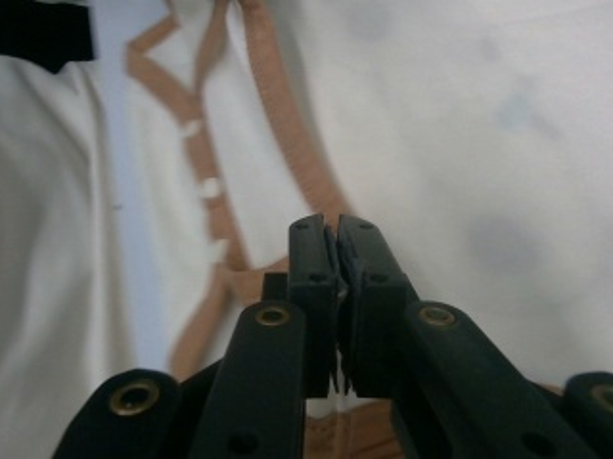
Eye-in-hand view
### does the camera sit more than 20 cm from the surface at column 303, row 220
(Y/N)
N

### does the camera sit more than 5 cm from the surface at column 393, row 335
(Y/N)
Y

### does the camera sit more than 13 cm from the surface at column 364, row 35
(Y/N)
Y

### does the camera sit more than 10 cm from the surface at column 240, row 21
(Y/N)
Y

